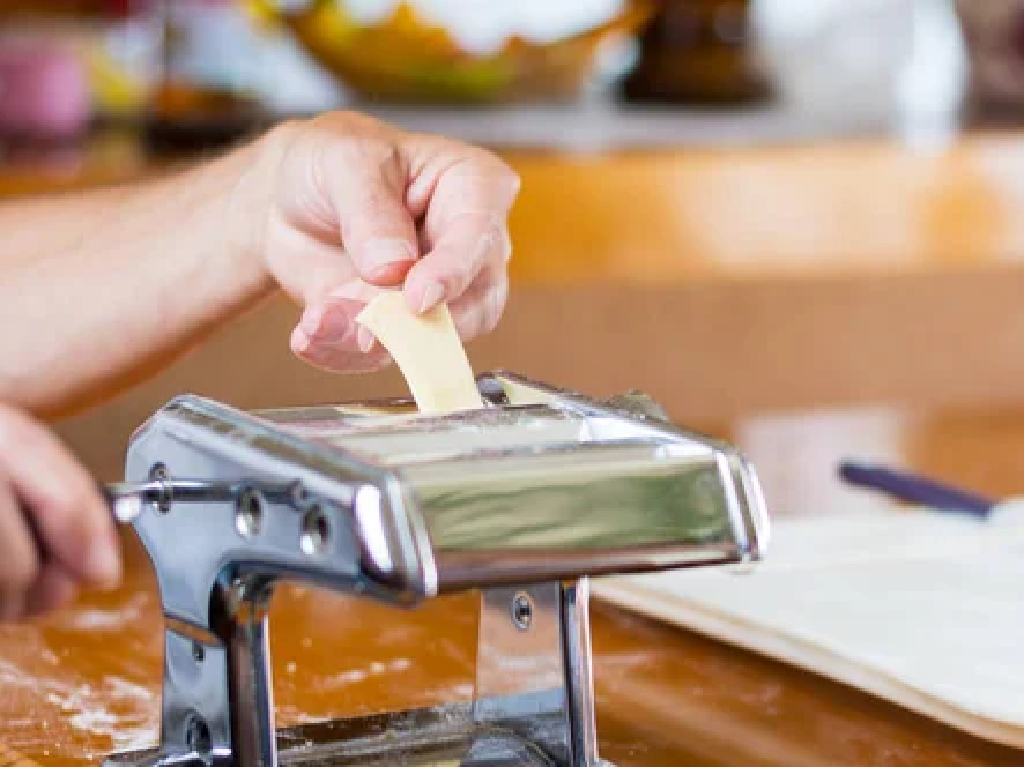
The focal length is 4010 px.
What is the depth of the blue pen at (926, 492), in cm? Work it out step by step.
Edge pixels: (836, 468), (993, 511)
True size across the line of sight ≈ 9.5 cm
Size in pixels = √((993 - 836)² + (511 - 468)²) = 163 px
Depth = focal length · true size / size in pixels = 4010 · 9.5 / 163 = 233.7 cm
